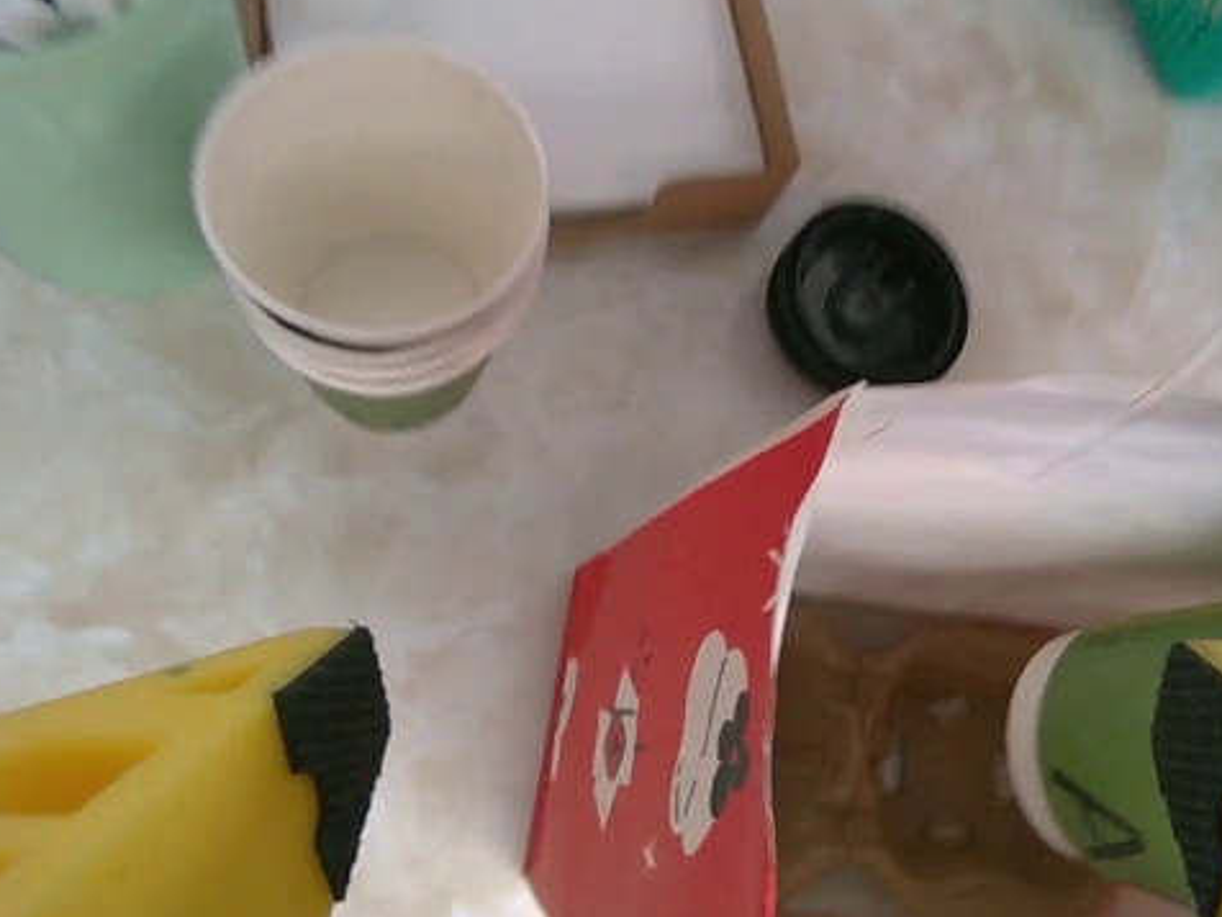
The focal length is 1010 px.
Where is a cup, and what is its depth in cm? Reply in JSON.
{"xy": [365, 173], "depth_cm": 32.5}
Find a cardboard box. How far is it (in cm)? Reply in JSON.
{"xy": [714, 199], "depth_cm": 43.5}
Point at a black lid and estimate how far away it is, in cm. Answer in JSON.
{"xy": [869, 306], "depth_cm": 45.4}
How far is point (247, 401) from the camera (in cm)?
38.1
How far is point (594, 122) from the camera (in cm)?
43.3
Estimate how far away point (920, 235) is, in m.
0.46
